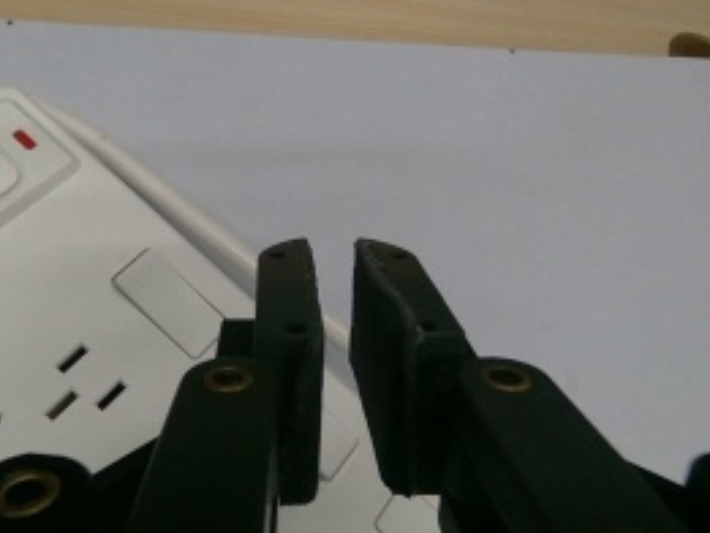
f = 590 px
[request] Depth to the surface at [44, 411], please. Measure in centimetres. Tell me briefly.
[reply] Looking through the camera, the surface at [44, 411] is about 12.5 centimetres away.
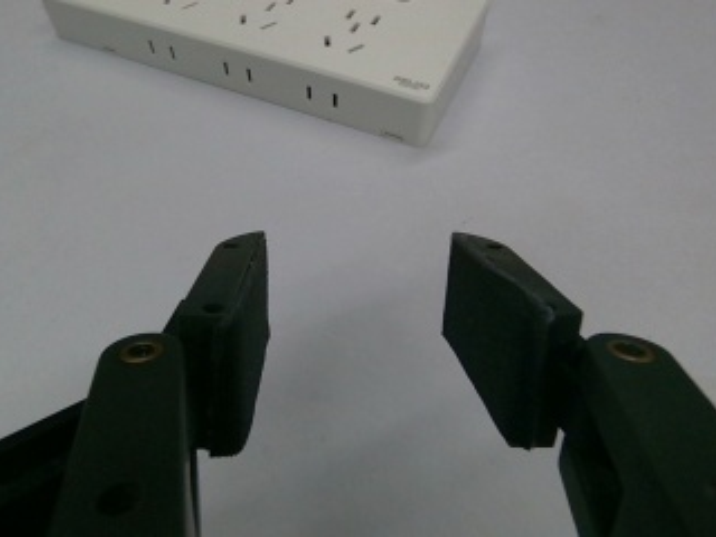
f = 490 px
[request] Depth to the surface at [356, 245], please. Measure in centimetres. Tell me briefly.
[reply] Looking through the camera, the surface at [356, 245] is about 18.6 centimetres away.
